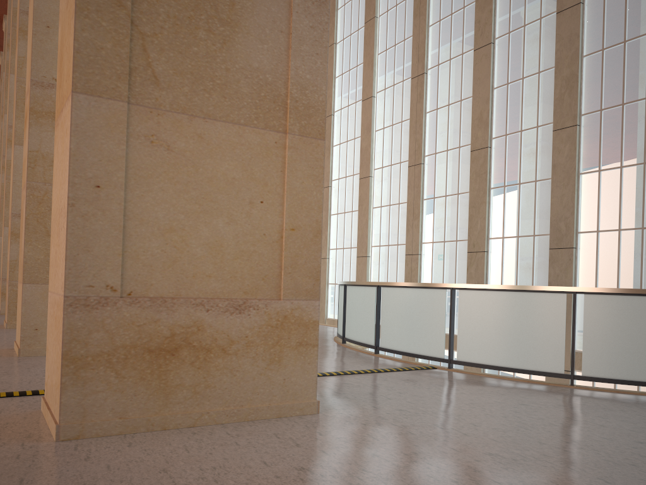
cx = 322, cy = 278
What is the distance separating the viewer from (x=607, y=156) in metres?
15.3

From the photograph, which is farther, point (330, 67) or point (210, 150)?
point (330, 67)

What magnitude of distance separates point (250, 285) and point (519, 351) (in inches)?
238

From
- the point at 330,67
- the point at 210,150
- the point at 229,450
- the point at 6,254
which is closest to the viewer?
the point at 229,450

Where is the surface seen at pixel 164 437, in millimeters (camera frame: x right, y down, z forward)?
(-1661, 1660, 5843)

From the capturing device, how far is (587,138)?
1576 centimetres

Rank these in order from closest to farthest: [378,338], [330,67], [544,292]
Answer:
[544,292] < [378,338] < [330,67]

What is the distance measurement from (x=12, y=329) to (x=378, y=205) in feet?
47.8

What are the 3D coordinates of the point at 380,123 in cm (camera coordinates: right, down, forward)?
(249, -671, 2408)

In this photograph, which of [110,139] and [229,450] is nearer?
[229,450]

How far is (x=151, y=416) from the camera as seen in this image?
607 cm

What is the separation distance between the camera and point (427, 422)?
6890 millimetres

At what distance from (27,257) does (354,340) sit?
7886 millimetres

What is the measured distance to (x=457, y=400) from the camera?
832cm

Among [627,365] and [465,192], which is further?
[465,192]

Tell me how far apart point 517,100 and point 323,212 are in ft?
38.5

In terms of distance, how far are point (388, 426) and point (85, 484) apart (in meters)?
3.45

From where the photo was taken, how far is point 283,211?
6.95 metres

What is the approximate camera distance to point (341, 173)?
26.6m

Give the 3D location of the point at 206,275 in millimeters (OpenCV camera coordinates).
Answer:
(-1342, -40, 6435)

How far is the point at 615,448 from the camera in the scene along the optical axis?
237 inches

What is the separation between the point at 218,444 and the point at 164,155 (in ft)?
10.4

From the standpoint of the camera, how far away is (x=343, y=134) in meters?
26.6
